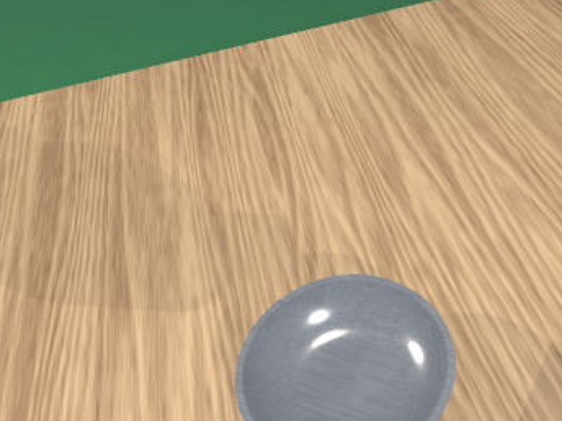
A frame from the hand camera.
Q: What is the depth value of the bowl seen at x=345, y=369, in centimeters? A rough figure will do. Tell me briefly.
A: The estimated depth of the bowl seen at x=345, y=369 from the camera is 25 cm.
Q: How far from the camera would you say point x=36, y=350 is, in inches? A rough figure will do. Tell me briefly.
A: From the lens, point x=36, y=350 is about 12 in away.
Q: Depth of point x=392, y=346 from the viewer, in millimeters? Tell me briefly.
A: In camera coordinates, point x=392, y=346 has a depth of 247 mm.
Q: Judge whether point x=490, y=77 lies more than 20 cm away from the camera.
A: yes
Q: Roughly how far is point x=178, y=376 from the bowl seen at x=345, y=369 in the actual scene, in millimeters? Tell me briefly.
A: Measured in 3D, the distance from point x=178, y=376 to the bowl seen at x=345, y=369 is 77 mm.
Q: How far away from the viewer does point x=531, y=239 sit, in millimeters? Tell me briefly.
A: The z-distance from the camera to point x=531, y=239 is 278 mm.
